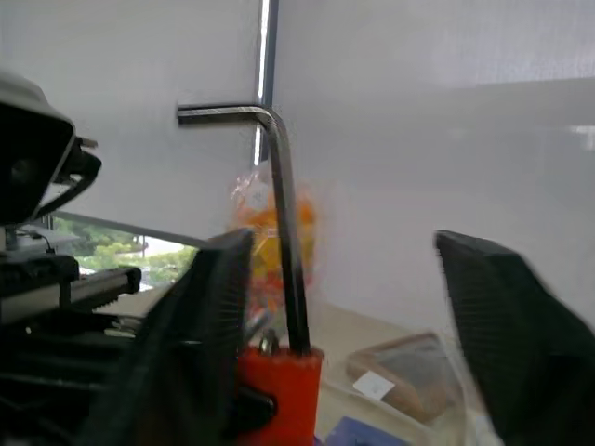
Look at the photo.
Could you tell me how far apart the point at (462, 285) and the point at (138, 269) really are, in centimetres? approximately 13.9 cm
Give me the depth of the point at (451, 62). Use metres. approximately 0.623 m
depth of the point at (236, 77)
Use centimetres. approximately 82.7 cm
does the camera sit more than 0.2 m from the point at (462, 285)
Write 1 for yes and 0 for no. 0
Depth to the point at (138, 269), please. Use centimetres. approximately 16.8 cm
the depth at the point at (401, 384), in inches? approximately 16.4 in
